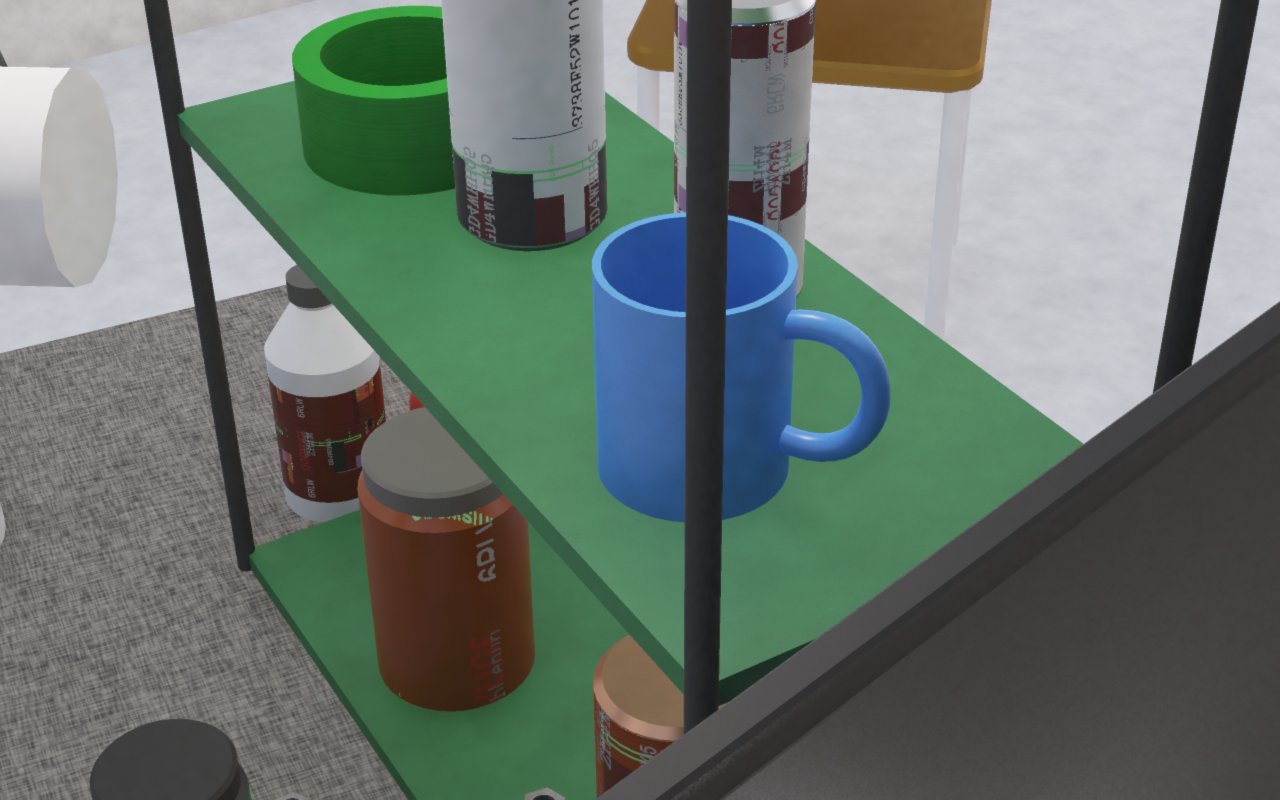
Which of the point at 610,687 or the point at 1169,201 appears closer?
the point at 610,687

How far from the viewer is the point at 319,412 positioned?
108.7 cm

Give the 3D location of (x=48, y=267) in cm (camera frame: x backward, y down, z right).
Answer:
(-73.2, -5.1, -22.6)

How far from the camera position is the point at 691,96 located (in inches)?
18.90

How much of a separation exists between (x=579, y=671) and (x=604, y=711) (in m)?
0.176

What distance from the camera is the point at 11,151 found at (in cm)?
71.3

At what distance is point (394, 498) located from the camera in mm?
909

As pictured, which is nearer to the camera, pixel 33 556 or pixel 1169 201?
pixel 33 556

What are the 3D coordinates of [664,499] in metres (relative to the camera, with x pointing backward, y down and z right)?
(-0.664, 0.034, 0.008)

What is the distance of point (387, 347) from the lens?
30.08 inches

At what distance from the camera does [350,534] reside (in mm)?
1106

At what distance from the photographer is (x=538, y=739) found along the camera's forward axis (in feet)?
3.177

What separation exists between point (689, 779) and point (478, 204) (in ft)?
1.801

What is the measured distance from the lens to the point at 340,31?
35.25 inches

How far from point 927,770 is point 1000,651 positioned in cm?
2.5

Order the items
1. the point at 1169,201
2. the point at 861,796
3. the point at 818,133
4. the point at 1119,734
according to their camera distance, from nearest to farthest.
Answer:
the point at 861,796 → the point at 1119,734 → the point at 1169,201 → the point at 818,133

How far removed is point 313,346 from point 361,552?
0.121m

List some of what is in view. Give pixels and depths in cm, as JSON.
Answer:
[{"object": "mug", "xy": [753, 368], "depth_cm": 63.8}, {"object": "bottle", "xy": [321, 401], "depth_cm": 108.3}]
